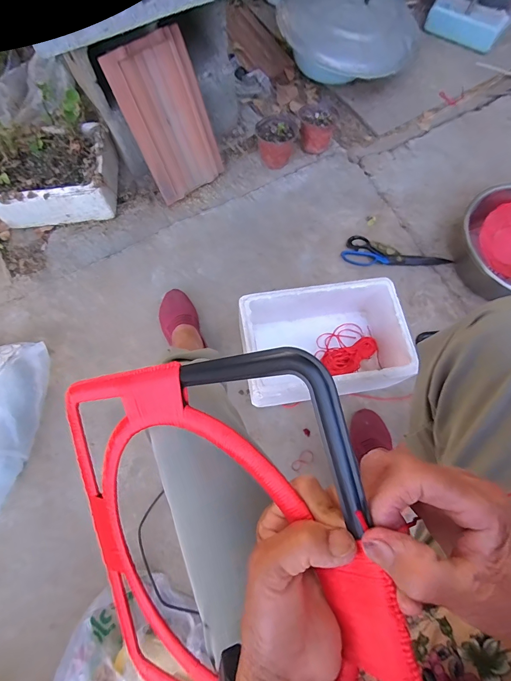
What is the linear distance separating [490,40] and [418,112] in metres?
0.415

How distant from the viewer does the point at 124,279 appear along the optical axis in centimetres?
87.4

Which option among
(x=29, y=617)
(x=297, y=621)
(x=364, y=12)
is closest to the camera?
(x=297, y=621)

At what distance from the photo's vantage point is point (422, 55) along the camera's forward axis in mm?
1221

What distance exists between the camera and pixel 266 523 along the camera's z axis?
23.1 centimetres

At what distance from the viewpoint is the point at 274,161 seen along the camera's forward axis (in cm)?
101.7

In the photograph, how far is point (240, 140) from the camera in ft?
3.591

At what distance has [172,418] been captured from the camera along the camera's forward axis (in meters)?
0.263

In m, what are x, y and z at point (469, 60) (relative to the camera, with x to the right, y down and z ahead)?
(0.783, -1.025, 1.241)

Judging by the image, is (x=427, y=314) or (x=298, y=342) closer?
(x=298, y=342)

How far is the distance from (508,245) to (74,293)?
3.854 ft

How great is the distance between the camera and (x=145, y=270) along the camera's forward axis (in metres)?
0.890

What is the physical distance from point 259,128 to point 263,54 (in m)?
0.489

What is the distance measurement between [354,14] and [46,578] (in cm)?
170.5

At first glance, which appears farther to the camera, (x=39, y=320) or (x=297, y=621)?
(x=39, y=320)

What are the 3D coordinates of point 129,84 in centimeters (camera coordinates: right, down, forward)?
(-28.9, -58.9, 78.0)

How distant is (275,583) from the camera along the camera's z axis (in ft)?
0.610

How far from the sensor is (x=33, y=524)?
71.3 cm

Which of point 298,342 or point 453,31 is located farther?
point 453,31

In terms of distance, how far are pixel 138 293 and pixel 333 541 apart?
0.787m

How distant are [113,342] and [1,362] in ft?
0.730

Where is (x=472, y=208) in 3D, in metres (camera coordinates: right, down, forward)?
(0.557, -0.338, 0.868)

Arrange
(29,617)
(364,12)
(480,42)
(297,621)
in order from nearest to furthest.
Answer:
(297,621)
(29,617)
(364,12)
(480,42)
